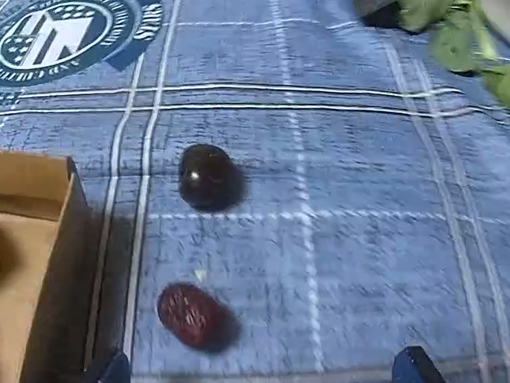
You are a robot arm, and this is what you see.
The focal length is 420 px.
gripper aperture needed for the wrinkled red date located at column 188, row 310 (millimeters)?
~25mm
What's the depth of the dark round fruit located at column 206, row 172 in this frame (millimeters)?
~164mm
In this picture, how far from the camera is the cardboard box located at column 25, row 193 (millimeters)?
~147mm
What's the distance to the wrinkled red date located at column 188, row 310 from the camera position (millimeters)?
~138mm
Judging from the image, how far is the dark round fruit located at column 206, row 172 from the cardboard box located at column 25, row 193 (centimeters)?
~7.4cm
